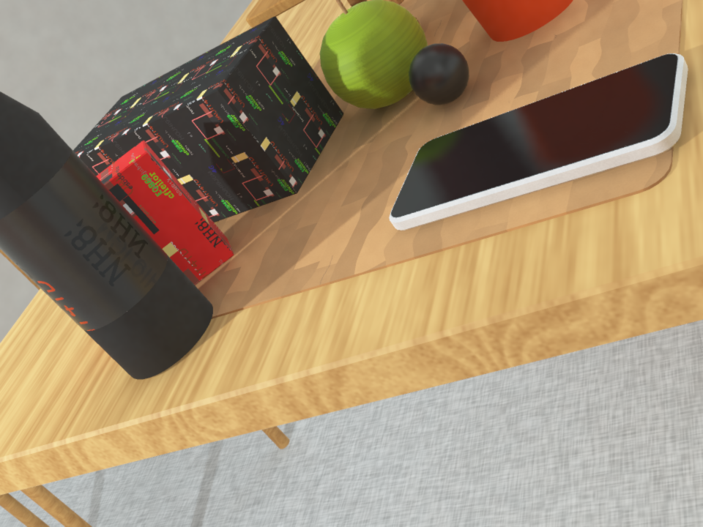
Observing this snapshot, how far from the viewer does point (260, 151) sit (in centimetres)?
52.7

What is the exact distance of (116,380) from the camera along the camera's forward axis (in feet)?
1.622

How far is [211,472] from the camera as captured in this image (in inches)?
75.27

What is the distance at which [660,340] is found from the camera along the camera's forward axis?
144.3 centimetres

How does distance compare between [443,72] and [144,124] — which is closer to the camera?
[443,72]

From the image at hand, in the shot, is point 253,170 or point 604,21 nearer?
point 604,21

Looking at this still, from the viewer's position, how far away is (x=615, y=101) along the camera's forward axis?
0.388m

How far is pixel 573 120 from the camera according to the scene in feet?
1.302

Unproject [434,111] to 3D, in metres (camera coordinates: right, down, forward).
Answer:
(0.049, -0.090, 0.515)

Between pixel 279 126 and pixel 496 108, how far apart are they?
14.2 centimetres

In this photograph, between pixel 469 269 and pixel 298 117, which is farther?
pixel 298 117

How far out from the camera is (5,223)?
0.416 m

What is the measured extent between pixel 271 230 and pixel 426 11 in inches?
9.67

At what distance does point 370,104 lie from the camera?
0.544 metres

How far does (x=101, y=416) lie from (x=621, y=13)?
355mm

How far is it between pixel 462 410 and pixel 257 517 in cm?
46.3

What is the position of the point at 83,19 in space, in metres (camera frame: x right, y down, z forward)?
(-1.002, -0.912, 3.252)
